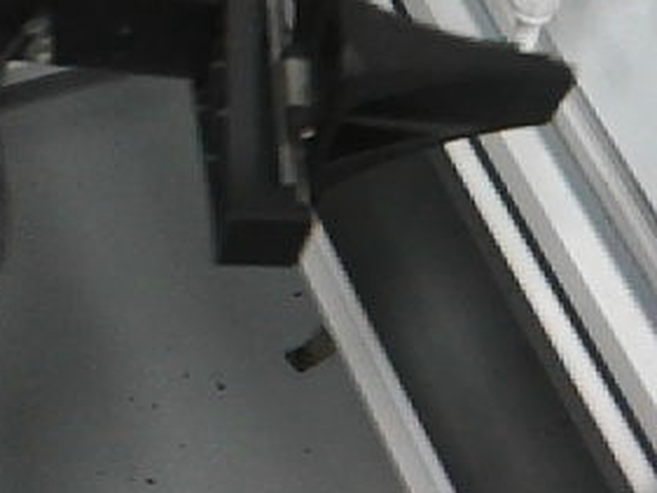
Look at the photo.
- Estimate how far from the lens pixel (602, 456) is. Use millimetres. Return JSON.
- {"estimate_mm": 442}
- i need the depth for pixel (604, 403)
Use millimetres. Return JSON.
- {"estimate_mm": 414}
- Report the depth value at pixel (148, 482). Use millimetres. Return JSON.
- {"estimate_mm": 1167}
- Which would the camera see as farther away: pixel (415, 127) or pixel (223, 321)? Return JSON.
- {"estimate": "pixel (223, 321)"}
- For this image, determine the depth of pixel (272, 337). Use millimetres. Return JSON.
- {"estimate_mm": 1249}
